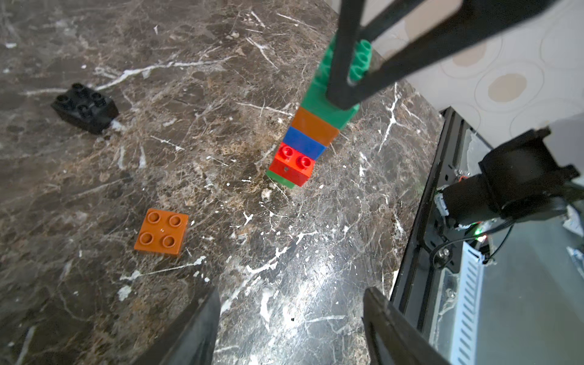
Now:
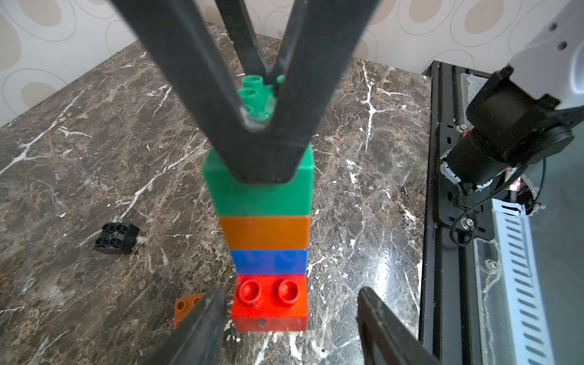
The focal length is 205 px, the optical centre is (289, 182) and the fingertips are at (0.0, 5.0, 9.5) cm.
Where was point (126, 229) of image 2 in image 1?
[104, 103]
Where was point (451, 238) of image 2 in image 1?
[430, 259]
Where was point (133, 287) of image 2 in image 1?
[91, 175]
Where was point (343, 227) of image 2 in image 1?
[341, 211]
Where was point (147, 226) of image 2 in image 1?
[130, 115]
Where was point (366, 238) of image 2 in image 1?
[358, 230]
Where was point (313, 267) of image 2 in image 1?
[303, 237]
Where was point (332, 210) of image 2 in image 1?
[335, 191]
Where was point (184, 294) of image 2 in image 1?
[156, 208]
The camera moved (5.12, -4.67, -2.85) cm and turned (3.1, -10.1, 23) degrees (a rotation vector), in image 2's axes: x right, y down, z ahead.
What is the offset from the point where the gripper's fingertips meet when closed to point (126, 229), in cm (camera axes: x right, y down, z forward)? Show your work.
In image 1: (104, 103)
Lens distortion: small, but non-square pixels can throw off triangulation
Estimated depth ≈ 25.2 cm
Right of the camera ≈ -20.1 cm
Down from the camera ≈ 5.4 cm
Offset = (right, down, depth) - fingertips = (-20.1, 5.4, 25.2) - (0.0, 5.0, 9.5) = (-20.1, 0.4, 15.7) cm
Between the fingers? no
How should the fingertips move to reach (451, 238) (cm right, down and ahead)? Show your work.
In image 1: (430, 259)
Lens distortion: small
With the camera's turn undone = (430, 259) rotated by (-3.1, 10.1, -23) degrees = (520, 205)
Disparity in x = 520 - 451 = 69 px
Pixels from centre = 520 - 289 = 231 px
Depth = (focal length * move right - pixels from centre * move ahead) / disparity = (205 * 5.12 - 231 * (-2.85)) / 69 = (1049.6 - (-658.35)) / 69 = 1707.95 / 69 = 24.8 cm
Right of the camera ≈ 19.7 cm
Down from the camera ≈ 6.3 cm
Offset = (right, down, depth) - fingertips = (19.7, 6.3, 24.8) - (0.0, 5.0, 9.5) = (19.7, 1.3, 15.3) cm
Between the fingers? no
